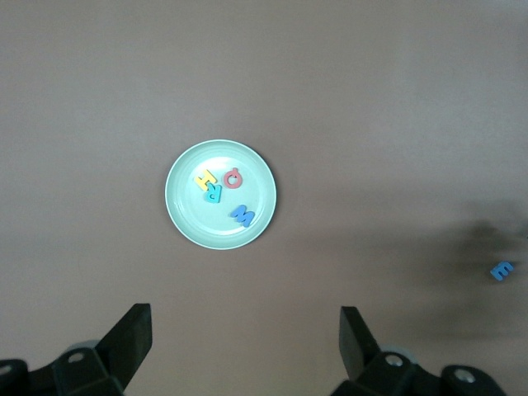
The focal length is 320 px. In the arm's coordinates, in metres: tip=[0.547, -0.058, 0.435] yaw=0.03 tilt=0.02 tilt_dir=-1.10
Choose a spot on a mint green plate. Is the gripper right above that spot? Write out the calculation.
Mint green plate: at (206, 222)
Spot straight below the gripper: (259, 210)
Gap right in the picture ≈ -0.100 m
Gap up in the picture ≈ -0.021 m
Picture right, in the arm's axes = (cos(yaw), sin(yaw)) = (cos(0.03), sin(0.03)) = (1.000, 0.030)
Picture up, in the arm's axes = (-sin(yaw), cos(yaw)) = (-0.030, 1.000)
Move = gap right · picture right + gap up · picture up = -0.100 · (1.000, 0.030) + (-0.021) · (-0.030, 1.000) = (-0.099, -0.024) m
Goal = tip + move = (0.547, -0.058) + (-0.099, -0.024) = (0.448, -0.082) m
Distance to move = √((-0.099)² + (-0.024)²) = 0.102 m
Lined up (within 0.02 m)? 0.102 ≥ 0.02, so no
